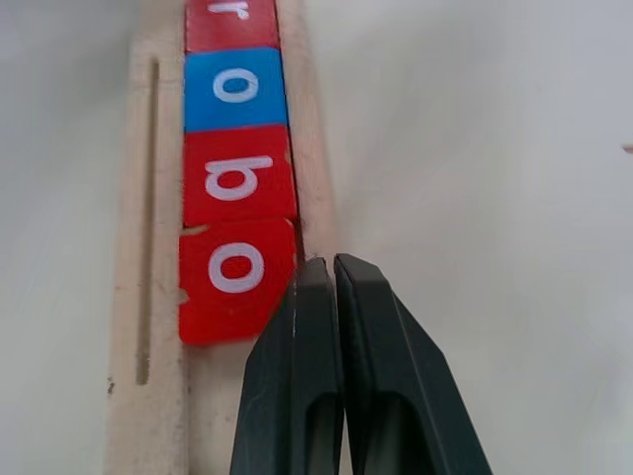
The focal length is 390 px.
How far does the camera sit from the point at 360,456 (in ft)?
0.219

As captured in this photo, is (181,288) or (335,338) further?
(181,288)

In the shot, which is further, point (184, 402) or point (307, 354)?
point (184, 402)

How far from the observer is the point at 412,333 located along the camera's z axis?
0.069 meters

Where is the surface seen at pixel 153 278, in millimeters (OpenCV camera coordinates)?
(-43, 11, 105)

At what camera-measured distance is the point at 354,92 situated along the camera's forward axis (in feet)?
0.458

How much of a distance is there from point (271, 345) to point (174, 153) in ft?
0.256

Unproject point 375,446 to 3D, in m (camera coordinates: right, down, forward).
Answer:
(0.010, 0.034, 0.063)

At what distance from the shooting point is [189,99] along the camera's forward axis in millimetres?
123

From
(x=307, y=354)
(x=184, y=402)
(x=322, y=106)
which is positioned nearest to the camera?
(x=307, y=354)

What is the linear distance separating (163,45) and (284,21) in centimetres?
4.4

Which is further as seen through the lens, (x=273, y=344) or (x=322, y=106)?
(x=322, y=106)

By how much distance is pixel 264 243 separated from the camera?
0.336ft

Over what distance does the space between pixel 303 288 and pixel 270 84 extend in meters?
0.078

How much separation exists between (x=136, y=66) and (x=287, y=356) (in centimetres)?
12.3

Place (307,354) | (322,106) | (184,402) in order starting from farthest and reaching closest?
(322,106)
(184,402)
(307,354)

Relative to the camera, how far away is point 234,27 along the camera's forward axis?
0.136 m

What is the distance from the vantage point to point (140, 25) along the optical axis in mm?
143

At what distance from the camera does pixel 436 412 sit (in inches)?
2.25

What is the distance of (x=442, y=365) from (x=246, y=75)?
0.106 metres

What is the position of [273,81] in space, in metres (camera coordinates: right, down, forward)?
(-0.012, -0.050, 0.126)

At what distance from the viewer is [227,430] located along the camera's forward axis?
95 mm

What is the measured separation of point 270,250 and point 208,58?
0.073 meters
